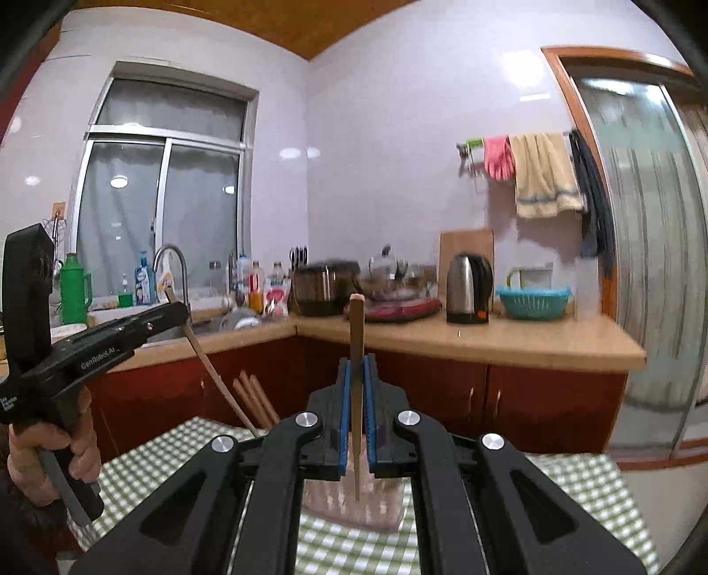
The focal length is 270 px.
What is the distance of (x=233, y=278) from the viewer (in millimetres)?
1350

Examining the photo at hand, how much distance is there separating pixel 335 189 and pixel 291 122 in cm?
69.2

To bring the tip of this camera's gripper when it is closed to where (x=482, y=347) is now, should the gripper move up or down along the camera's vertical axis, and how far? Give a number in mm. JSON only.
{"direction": "down", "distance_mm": 78}

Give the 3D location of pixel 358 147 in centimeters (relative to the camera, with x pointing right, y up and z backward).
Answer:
(1.5, 92.1, -146.8)

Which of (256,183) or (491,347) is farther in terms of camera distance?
(256,183)

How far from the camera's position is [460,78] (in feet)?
3.250

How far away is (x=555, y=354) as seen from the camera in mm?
468

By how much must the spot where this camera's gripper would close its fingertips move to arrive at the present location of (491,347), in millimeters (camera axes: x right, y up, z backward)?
(317, -78, -443)

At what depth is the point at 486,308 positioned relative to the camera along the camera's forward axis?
0.789 meters

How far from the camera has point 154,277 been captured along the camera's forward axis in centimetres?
109.9

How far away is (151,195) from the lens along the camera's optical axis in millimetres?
1140

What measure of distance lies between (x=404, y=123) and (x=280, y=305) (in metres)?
1.179

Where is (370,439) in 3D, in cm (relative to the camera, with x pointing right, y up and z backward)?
(0.4, -4.2, -7.3)

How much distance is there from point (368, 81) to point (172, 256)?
5.253ft

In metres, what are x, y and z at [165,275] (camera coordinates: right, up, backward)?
(-0.977, 0.119, -1.147)

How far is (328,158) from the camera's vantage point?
5.377 feet

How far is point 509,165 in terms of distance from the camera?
2.829 feet

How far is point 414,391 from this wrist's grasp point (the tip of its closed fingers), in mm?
669

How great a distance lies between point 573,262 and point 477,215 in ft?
1.577

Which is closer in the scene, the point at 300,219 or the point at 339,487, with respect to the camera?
the point at 339,487

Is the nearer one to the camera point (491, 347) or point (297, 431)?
point (297, 431)

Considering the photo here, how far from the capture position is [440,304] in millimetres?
1093

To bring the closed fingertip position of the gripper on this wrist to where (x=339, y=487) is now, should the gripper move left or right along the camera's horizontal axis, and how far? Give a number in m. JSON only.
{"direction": "left", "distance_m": 0.022}

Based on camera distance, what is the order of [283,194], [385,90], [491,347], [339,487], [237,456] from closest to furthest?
1. [237,456]
2. [339,487]
3. [491,347]
4. [385,90]
5. [283,194]

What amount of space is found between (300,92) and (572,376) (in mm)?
2379

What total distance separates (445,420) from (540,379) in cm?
29.3

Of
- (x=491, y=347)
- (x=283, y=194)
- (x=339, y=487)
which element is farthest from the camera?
(x=283, y=194)
